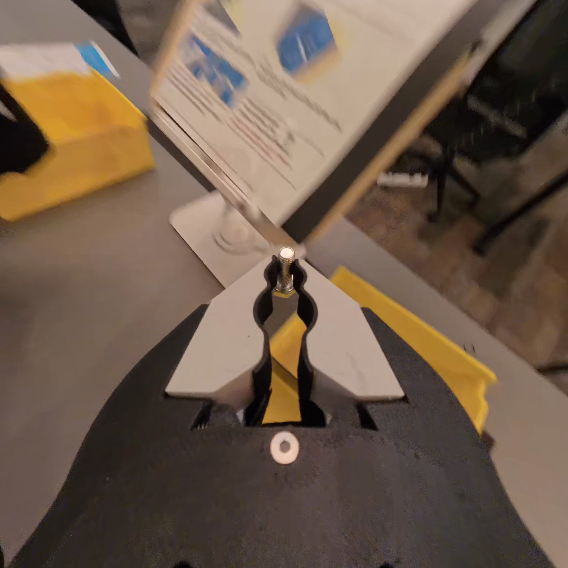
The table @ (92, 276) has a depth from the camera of 14.8 in.
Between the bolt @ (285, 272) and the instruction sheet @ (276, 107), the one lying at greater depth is the instruction sheet.
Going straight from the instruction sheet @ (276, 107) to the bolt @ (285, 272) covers 8.1 in.
